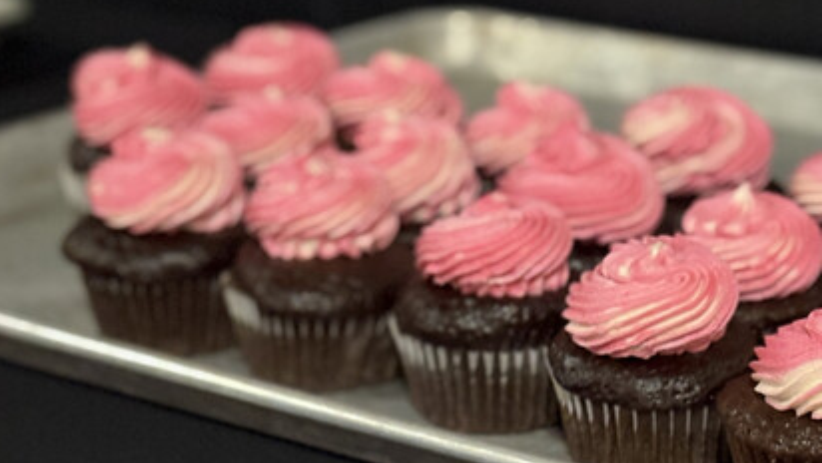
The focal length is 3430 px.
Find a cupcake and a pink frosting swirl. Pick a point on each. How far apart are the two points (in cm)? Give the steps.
Cupcake: at (649, 360), depth ≈ 94.8 cm
Pink frosting swirl: at (653, 300), depth ≈ 93.4 cm
Offset across the image ≈ 1.6 cm
Depth offset = 94.8 − 93.4 = 1.4 cm
Distance = √(offset across the image² + depth offset²) = √(1.6² + 1.4²) = 2.1 cm
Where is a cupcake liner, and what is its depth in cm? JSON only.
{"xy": [310, 346], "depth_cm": 103.4}
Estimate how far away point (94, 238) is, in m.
1.079
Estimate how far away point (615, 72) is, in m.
1.305
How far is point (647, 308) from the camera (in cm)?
93.4
